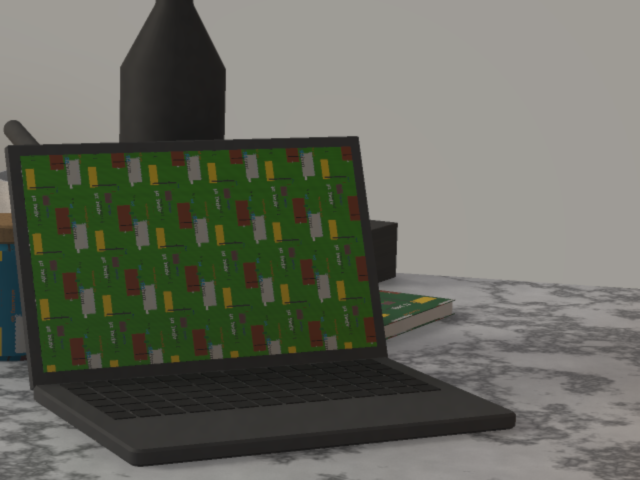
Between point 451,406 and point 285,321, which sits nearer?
point 451,406

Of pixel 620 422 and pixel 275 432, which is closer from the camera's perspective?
pixel 275 432

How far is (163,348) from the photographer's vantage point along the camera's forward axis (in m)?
1.598

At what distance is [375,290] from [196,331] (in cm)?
16.3

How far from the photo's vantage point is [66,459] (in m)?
1.392

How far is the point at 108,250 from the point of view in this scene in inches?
62.73

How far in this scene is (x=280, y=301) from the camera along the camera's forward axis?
1649 mm

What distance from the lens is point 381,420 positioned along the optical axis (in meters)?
1.474

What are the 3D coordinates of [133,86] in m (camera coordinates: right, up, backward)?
(-0.153, 0.126, -1.706)

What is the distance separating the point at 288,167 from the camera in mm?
1676

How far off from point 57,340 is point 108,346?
0.041 meters

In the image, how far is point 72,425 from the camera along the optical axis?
147.8cm

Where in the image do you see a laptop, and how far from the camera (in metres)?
(214, 301), 1.624 metres

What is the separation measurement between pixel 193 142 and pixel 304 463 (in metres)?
0.345

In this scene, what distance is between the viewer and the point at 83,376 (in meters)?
1.565

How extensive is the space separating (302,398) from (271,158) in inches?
9.06

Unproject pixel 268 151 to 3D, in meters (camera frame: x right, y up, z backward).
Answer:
(-0.041, 0.071, -1.670)

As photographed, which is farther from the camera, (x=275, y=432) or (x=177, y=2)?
(x=177, y=2)
